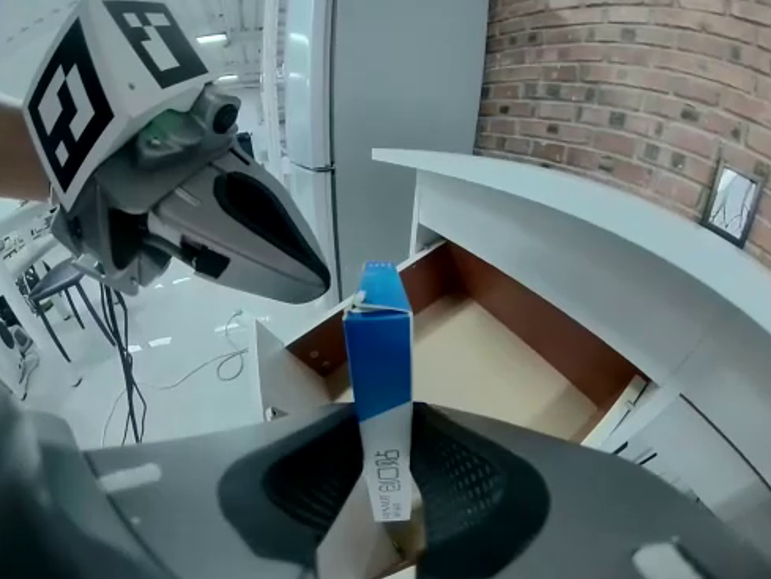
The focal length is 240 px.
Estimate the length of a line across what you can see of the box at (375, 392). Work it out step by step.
Real size ≈ 2.4 cm
Edge pixels: (353, 392), (412, 392)
Apparent size = 412 - 353 = 59 px
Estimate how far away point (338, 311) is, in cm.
32.1
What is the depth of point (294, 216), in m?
0.158
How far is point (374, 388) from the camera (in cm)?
9.3
